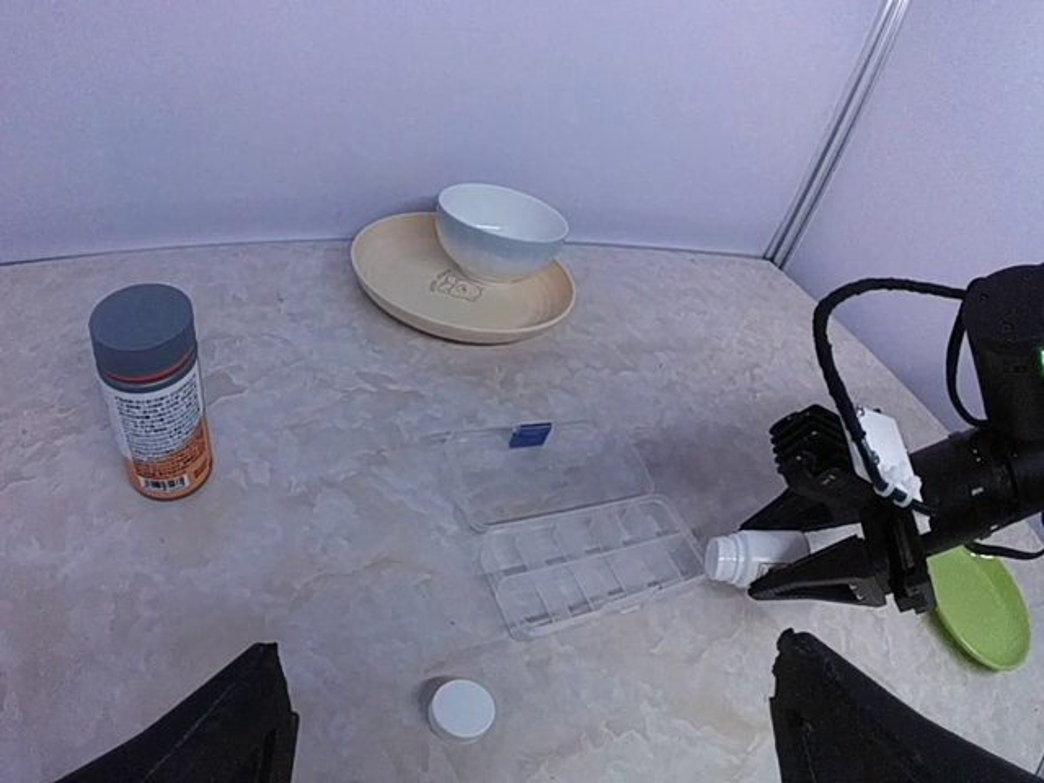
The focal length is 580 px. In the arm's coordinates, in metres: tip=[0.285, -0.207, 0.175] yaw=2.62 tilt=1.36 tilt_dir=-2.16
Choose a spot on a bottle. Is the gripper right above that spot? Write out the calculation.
Bottle: pixel (142, 327)
Going straight down, the gripper lands: below the image
Offset right in the image ≈ -0.157 m
Offset up in the image ≈ 0.144 m
Image right, in the arm's axes = (cos(yaw), sin(yaw)) = (cos(2.62), sin(2.62)) = (-0.867, 0.498)
Image up, in the arm's axes = (-sin(yaw), cos(yaw)) = (-0.498, -0.867)
Move = offset right × image right + offset up × image up = -0.157 × (-0.867, 0.498) + 0.144 × (-0.498, -0.867) = (0.064, -0.203) m
Goal = tip + move = (0.285, -0.207) + (0.064, -0.203) = (0.349, -0.410) m
Length of the move = √(0.064² + (-0.203)²) = 0.213 m
Lined up (within 0.02 m)? 0.213 ≥ 0.02, so no
